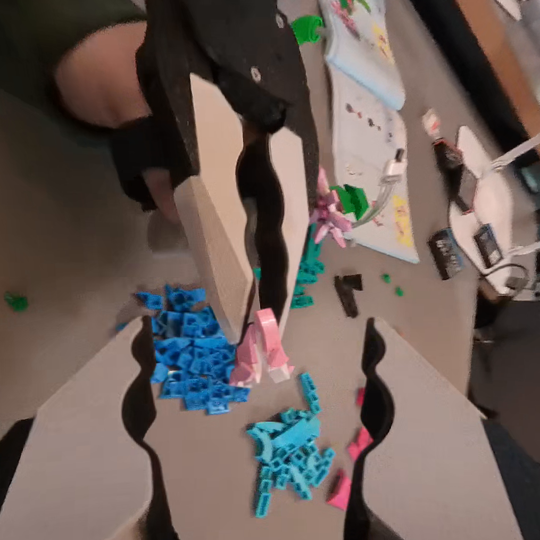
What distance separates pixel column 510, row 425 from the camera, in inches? It's roughly 20.8 in from the lens.
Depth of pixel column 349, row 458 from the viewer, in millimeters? I'd estimate 328 mm.
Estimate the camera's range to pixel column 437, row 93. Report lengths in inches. That's 26.4 in.
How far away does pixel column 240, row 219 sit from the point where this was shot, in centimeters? Approximately 17.7 cm.
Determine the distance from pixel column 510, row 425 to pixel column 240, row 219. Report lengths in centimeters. Around 52.5 cm, point to point.
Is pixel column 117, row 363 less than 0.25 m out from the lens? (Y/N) Y
